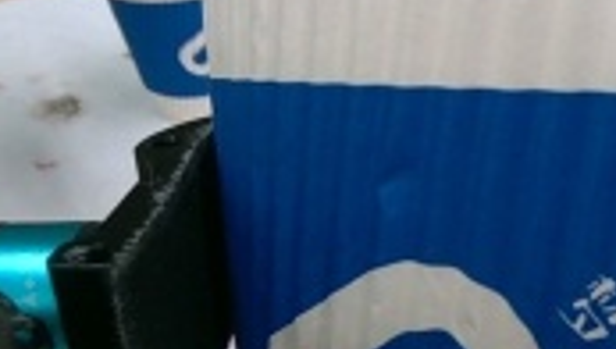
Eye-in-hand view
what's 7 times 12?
7 times 12 is 84.

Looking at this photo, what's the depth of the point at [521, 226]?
Approx. 6.0cm.

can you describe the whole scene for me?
a ribbed blue and white object with a pale curved design fills most of the right side, very close to the camera. a black gripper part and a shiny teal piece are at the lower left. behind them, a blue and white cup sits on a whitish surface with some brownish marks.

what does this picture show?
a close-up of a blue and white ribbed surface next to a black gripper part, with a blue and white cup behind on a pale surface.

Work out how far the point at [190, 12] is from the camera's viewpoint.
Approx. 36.3cm.

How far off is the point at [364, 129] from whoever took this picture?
Approx. 6.1cm.

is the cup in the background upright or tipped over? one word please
upright

